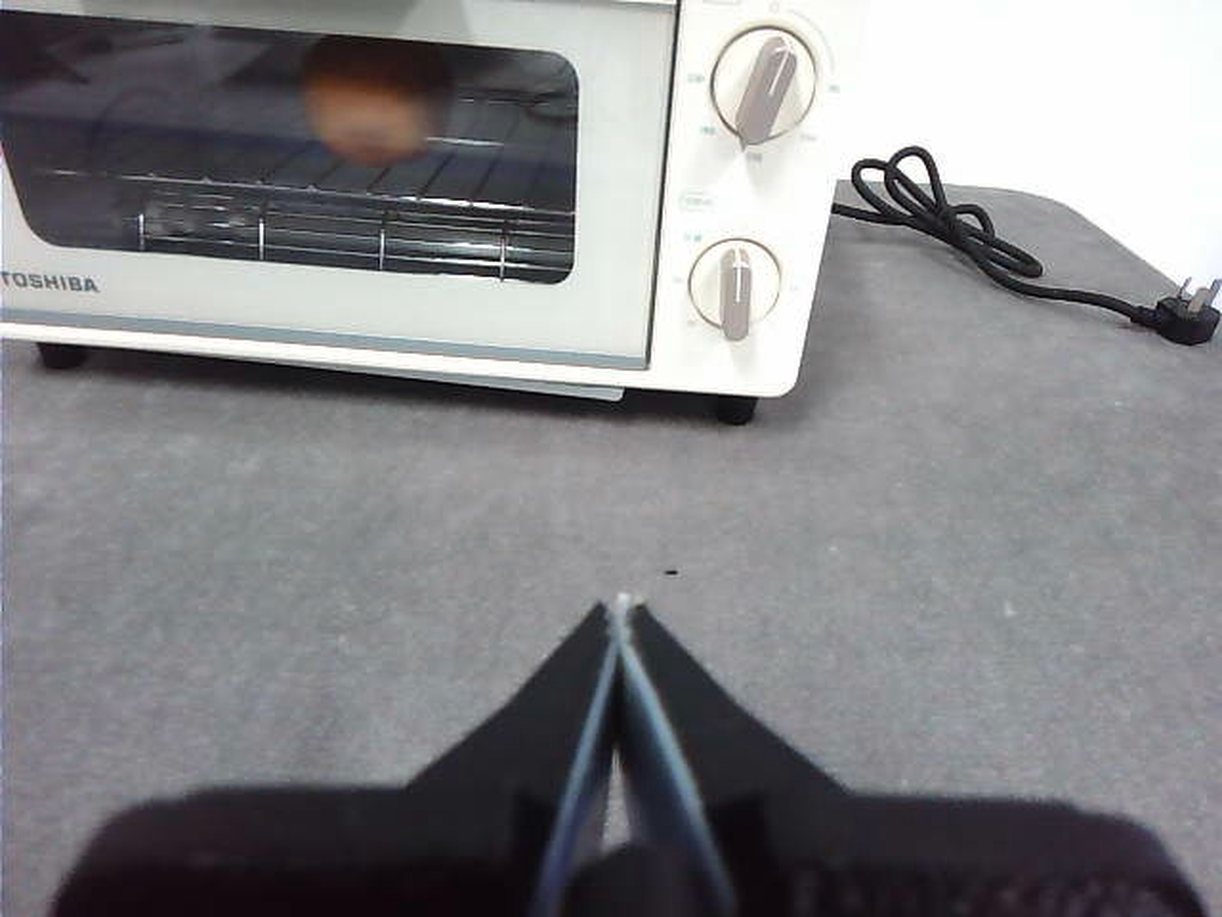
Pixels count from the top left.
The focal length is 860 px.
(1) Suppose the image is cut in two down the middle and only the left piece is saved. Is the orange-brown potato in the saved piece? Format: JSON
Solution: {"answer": "yes"}
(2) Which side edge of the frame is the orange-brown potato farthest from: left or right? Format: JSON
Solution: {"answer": "right"}
